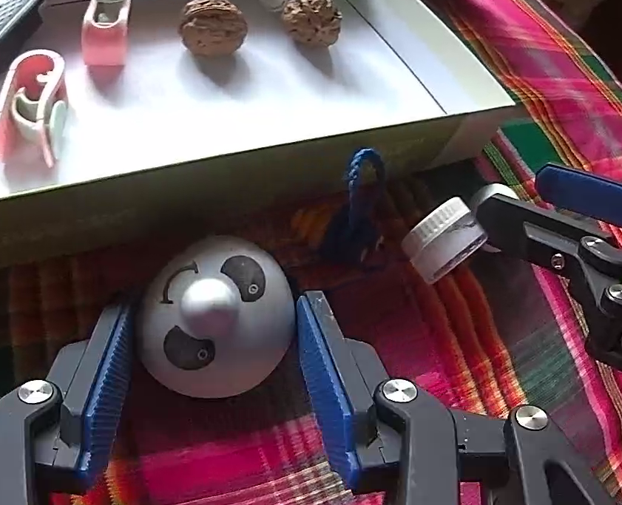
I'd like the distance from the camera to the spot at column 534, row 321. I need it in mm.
around 170 millimetres
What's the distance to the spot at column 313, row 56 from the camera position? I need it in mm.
around 206 millimetres
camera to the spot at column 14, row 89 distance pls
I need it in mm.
around 129 millimetres
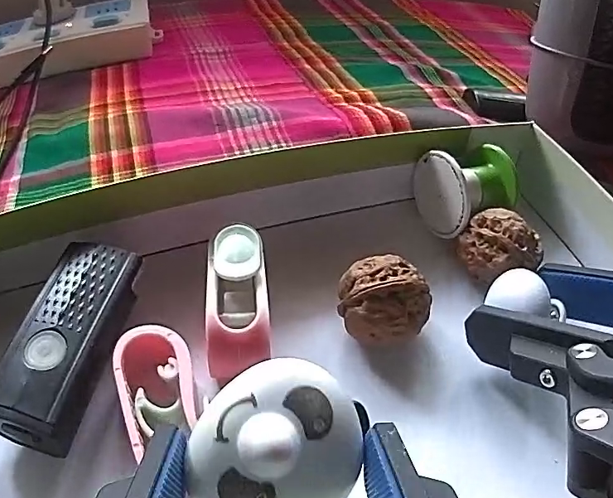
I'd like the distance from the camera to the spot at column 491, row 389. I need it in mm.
around 153 millimetres
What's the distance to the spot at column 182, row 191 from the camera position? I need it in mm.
around 168 millimetres
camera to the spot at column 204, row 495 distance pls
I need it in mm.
around 103 millimetres
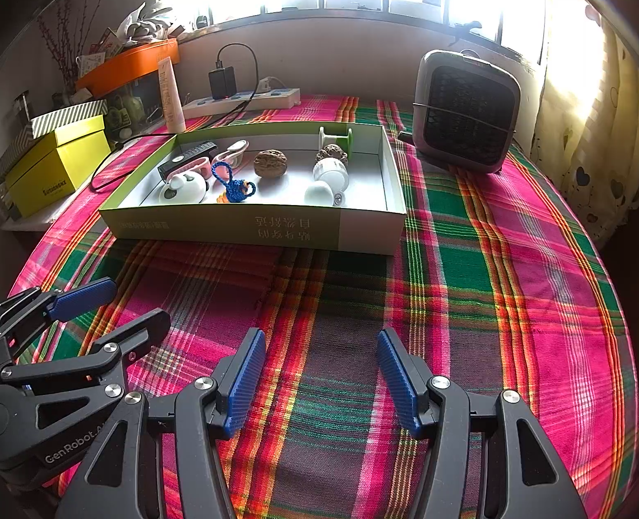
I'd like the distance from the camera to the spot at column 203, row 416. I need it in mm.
around 57 millimetres
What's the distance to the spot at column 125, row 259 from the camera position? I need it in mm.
around 163 millimetres
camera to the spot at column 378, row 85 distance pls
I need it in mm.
around 458 millimetres
